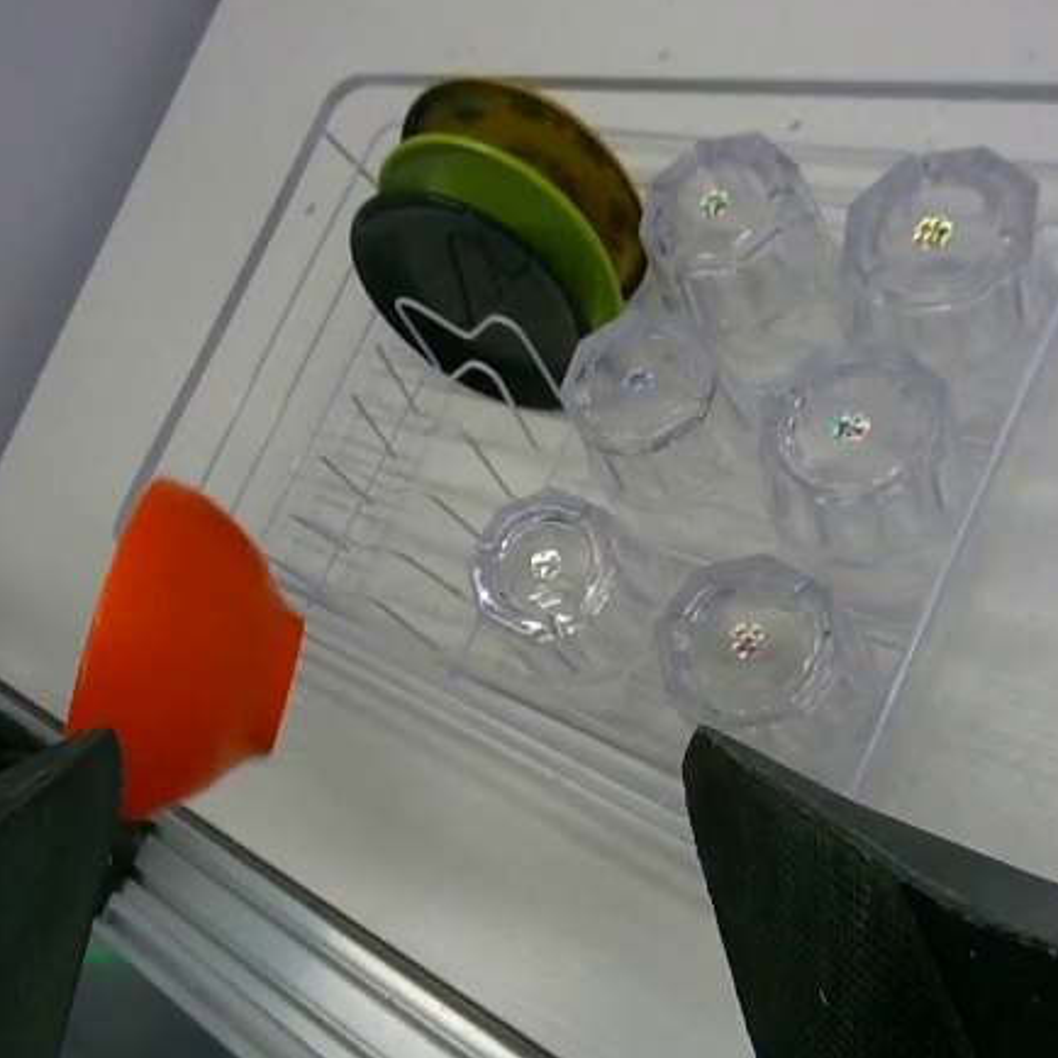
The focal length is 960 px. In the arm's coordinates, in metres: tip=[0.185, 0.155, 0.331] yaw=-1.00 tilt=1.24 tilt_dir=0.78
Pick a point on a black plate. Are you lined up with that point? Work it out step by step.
Black plate: pixel (430, 249)
Going straight down, the gripper lands at: (803, 821)
Error right in the picture ≈ -0.119 m
Error up in the picture ≈ 0.270 m
Picture right, in the arm's axes = (cos(yaw), sin(yaw)) = (cos(-1.00), sin(-1.00)) = (0.540, -0.841)
Picture up, in the arm's axes = (-sin(yaw), cos(yaw)) = (0.841, 0.540)
Move = error right × picture right + error up × picture up = -0.119 × (0.540, -0.841) + 0.270 × (0.841, 0.540) = (0.163, 0.246) m
Target = tip + move = (0.185, 0.155) + (0.163, 0.246) = (0.348, 0.401) m
Distance to move = √(0.163² + 0.246²) = 0.295 m
Lined up (within 0.02 m)? 0.295 ≥ 0.02, so no
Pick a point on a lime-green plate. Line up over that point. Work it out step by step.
Lime-green plate: pixel (442, 164)
Going straight down, the gripper lands at: (803, 821)
Error right in the picture ≈ -0.098 m
Error up in the picture ≈ 0.295 m
Picture right, in the arm's axes = (cos(yaw), sin(yaw)) = (cos(-1.00), sin(-1.00)) = (0.540, -0.841)
Picture up, in the arm's axes = (-sin(yaw), cos(yaw)) = (0.841, 0.540)
Move = error right × picture right + error up × picture up = -0.098 × (0.540, -0.841) + 0.295 × (0.841, 0.540) = (0.195, 0.242) m
Target = tip + move = (0.185, 0.155) + (0.195, 0.242) = (0.380, 0.397) m
Distance to move = √(0.195² + 0.242²) = 0.311 m
Already lined up (within 0.02 m)? 0.311 ≥ 0.02, so no
